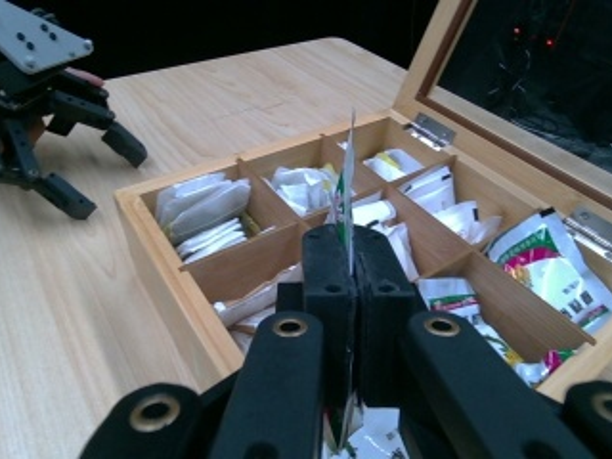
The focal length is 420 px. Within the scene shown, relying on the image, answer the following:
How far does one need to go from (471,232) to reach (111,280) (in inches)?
9.87

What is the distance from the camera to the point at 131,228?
0.237 m

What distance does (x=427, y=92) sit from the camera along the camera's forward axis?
0.331m

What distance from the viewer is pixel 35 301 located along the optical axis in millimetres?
273

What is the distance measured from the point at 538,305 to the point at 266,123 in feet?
1.112

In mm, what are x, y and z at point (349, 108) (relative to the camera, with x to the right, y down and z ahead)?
(52, -147, 504)

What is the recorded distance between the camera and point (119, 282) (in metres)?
0.289

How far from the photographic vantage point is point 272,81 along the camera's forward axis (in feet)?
1.778

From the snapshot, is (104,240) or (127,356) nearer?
(127,356)

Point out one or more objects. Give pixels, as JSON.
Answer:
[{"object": "thin sachet", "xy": [343, 192]}]

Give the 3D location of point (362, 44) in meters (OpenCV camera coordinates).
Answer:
(0.211, -0.690, 1.548)

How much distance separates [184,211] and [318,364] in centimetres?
20.2

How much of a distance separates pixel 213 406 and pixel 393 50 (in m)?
1.699

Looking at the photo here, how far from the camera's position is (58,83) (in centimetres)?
33.4

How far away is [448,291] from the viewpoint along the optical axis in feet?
0.716

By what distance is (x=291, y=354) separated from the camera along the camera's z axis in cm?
6.3

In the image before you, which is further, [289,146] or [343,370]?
[289,146]

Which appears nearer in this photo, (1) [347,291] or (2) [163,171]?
(1) [347,291]
